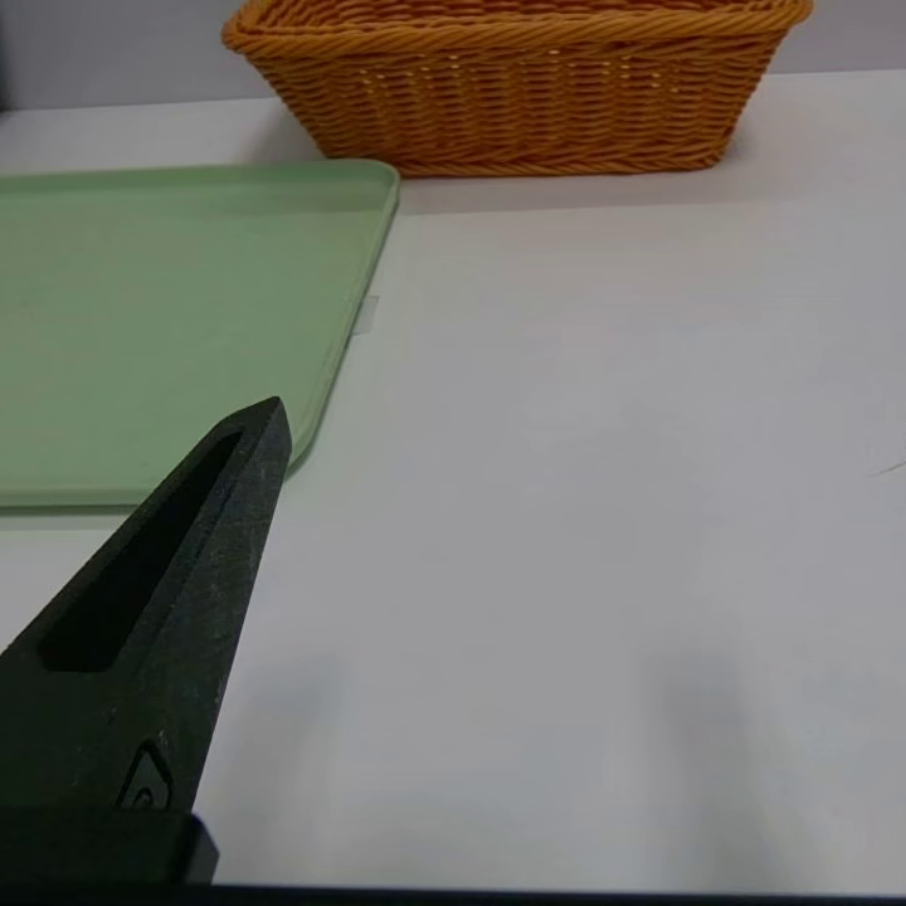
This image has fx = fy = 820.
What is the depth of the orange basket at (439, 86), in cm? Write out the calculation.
Physical size: about 24.5 cm
Edge pixels: (274, 88), (754, 88)
Size in the image = 754 - 274 = 480 px
Depth = focal length * physical size / size in the image = 820 * 24.5 / 480 = 41.9 cm
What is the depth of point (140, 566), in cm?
8.7
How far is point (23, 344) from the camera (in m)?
0.352
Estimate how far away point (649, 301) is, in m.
0.355
